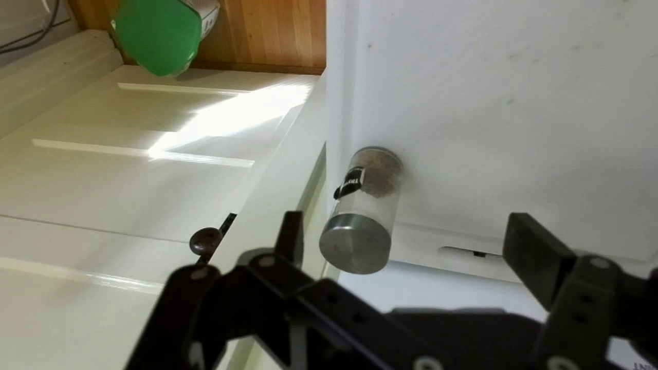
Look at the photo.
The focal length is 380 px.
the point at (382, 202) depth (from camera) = 25.5 centimetres
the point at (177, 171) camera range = 94.6 centimetres
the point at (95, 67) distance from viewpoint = 143.5 centimetres
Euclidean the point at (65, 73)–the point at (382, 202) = 148.3 centimetres
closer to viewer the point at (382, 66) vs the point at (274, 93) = The point at (382, 66)
